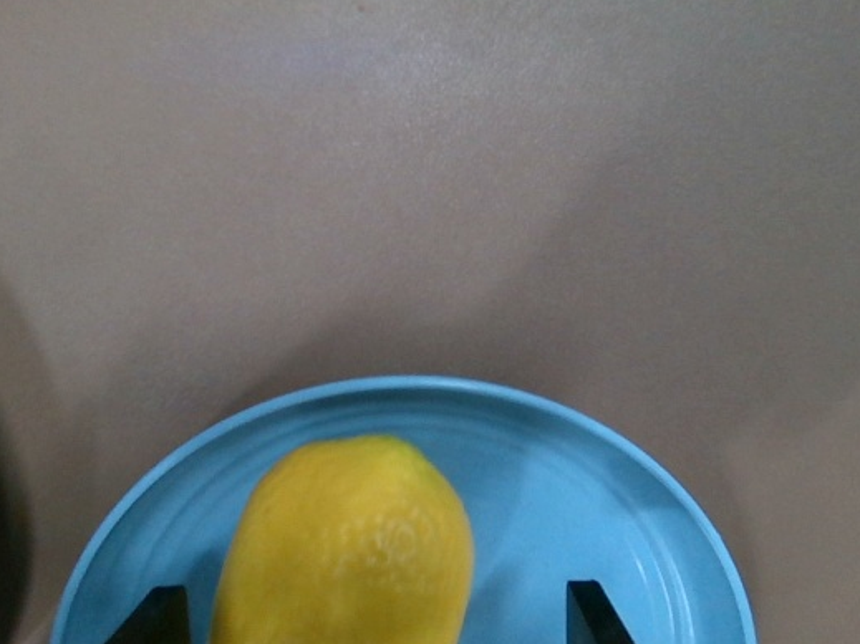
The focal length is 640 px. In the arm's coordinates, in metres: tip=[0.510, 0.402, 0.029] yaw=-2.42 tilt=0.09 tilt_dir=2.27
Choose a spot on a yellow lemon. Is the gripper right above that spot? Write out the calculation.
Yellow lemon: at (338, 586)
Where the gripper would land: (379, 591)
Error right in the image ≈ -0.007 m
Error up in the image ≈ 0.017 m
Image right, in the arm's axes = (cos(yaw), sin(yaw)) = (cos(-2.42), sin(-2.42)) = (-0.751, -0.661)
Image up, in the arm's axes = (-sin(yaw), cos(yaw)) = (0.661, -0.751)
Move = error right × image right + error up × image up = -0.007 × (-0.751, -0.661) + 0.017 × (0.661, -0.751) = (0.016, -0.008) m
Goal = tip + move = (0.510, 0.402) + (0.016, -0.008) = (0.526, 0.394) m
Distance to move = √(0.016² + (-0.008)²) = 0.018 m
Lined up (within 0.02 m)? 0.018 < 0.02, so yes
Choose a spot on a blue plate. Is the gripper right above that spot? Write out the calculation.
Blue plate: at (617, 507)
Where the gripper would land: (379, 591)
Error right in the image ≈ 0.068 m
Error up in the image ≈ 0.012 m
Image right, in the arm's axes = (cos(yaw), sin(yaw)) = (cos(-2.42), sin(-2.42)) = (-0.751, -0.661)
Image up, in the arm's axes = (-sin(yaw), cos(yaw)) = (0.661, -0.751)
Move = error right × image right + error up × image up = 0.068 × (-0.751, -0.661) + 0.012 × (0.661, -0.751) = (-0.043, -0.054) m
Goal = tip + move = (0.510, 0.402) + (-0.043, -0.054) = (0.467, 0.348) m
Distance to move = √((-0.043)² + (-0.054)²) = 0.069 m
Lined up (within 0.02 m)? 0.069 ≥ 0.02, so no
